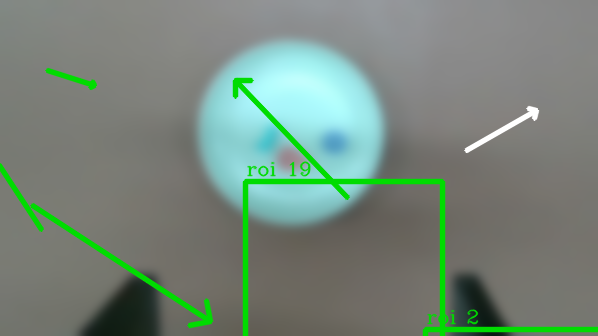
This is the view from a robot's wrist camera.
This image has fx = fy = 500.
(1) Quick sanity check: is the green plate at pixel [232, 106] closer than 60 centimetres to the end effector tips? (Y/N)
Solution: Y
